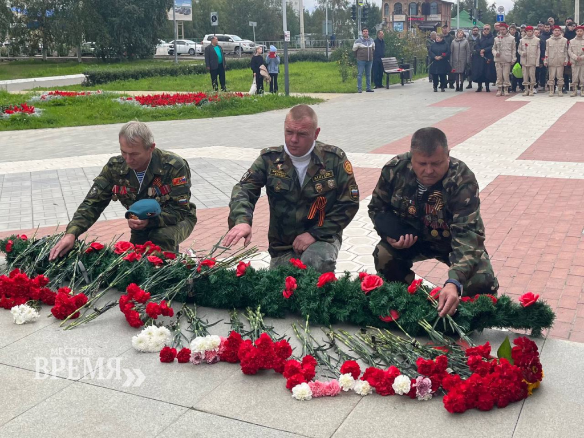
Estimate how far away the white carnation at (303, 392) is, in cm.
294.1
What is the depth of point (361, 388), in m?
2.969
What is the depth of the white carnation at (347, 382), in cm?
298.4
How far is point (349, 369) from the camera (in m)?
3.023
